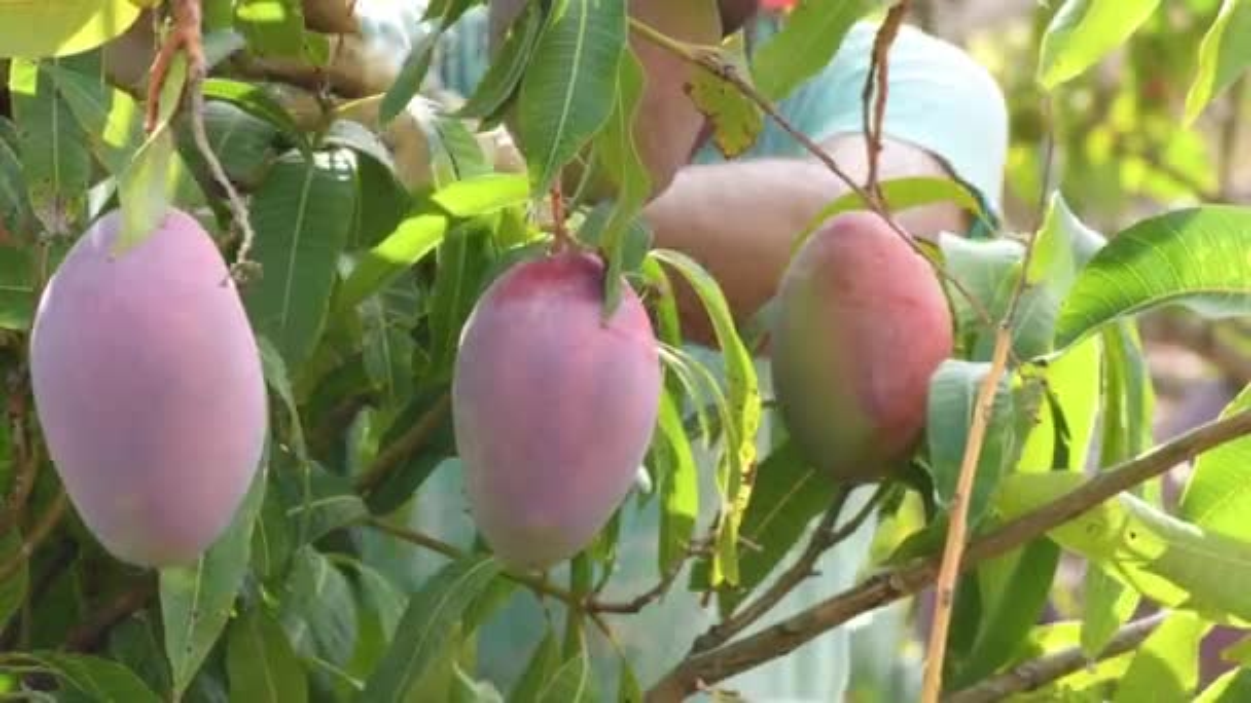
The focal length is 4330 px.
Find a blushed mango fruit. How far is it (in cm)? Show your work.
Position in the image: (151, 391)
Edges: (118, 210), (167, 564)
Apparent size = √((167 - 118)² + (564 - 210)²) = 357 px
Real size ≈ 12.1 cm
Distance from the camera = focal length × real size / apparent size = 4330 × 12.1 / 357 = 146.8 cm
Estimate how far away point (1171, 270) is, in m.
1.799
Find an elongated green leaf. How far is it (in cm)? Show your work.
Position in the image: (739, 414)
Edges: (694, 262), (735, 582)
Apparent size = √((735 - 694)² + (582 - 262)²) = 323 px
Real size ≈ 13.2 cm
Distance from the camera = focal length × real size / apparent size = 4330 × 13.2 / 323 = 177.0 cm
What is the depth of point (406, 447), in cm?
192.8
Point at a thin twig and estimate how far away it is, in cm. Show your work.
Position in the image: (807, 144)
Edges: (630, 21), (992, 321)
Apparent size = √((992 - 630)² + (321 - 21)²) = 470 px
Real size ≈ 18.4 cm
Distance from the camera = focal length × real size / apparent size = 4330 × 18.4 / 470 = 169.5 cm
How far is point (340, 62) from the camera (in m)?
1.918
